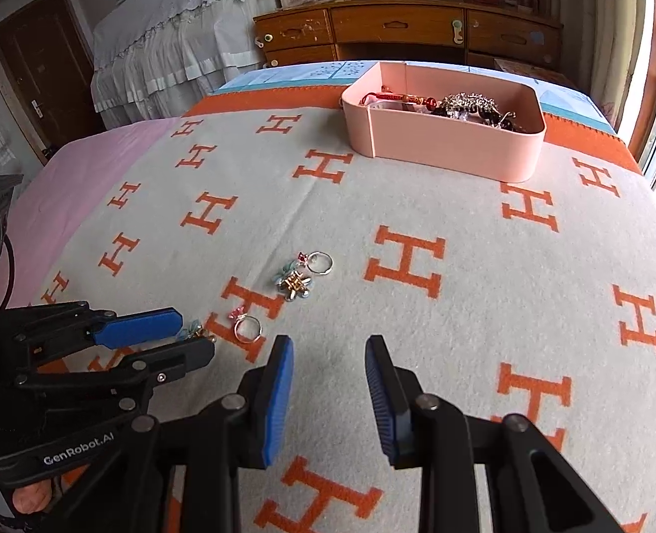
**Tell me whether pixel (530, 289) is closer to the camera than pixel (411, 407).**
No.

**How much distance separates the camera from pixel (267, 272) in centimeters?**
20.0 cm.

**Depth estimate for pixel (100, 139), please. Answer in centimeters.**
95.0 cm.

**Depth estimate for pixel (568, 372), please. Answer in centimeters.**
12.0 cm.

